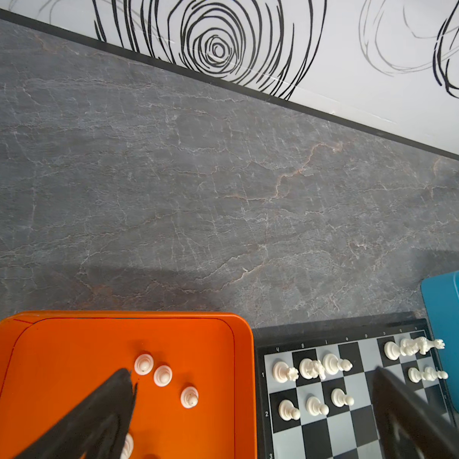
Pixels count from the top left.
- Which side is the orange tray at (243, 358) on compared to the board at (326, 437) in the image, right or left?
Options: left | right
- left
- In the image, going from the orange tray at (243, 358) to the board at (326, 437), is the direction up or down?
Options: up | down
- down
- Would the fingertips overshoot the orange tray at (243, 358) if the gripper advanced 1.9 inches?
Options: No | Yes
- No
